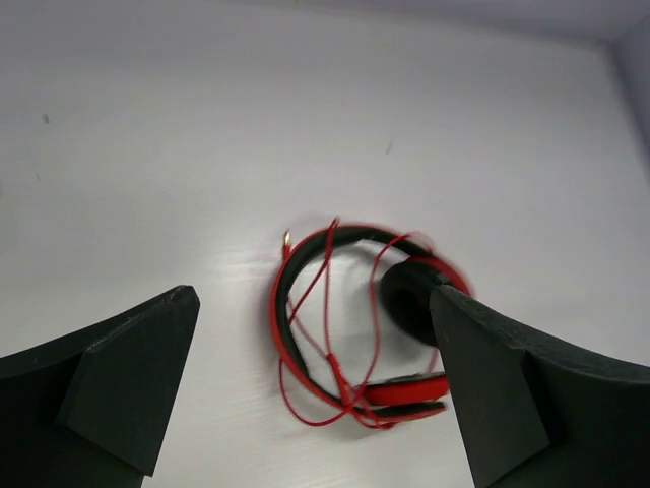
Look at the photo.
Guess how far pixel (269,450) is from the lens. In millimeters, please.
Approx. 336 millimeters.

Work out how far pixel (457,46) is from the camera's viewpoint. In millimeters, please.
Approx. 524 millimeters.

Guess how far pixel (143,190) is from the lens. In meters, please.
Approx. 0.355 meters.

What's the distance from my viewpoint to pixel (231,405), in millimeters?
Approx. 335 millimeters.

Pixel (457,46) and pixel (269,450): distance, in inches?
Approx. 20.8 inches.

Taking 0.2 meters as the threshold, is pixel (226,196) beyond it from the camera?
Yep.

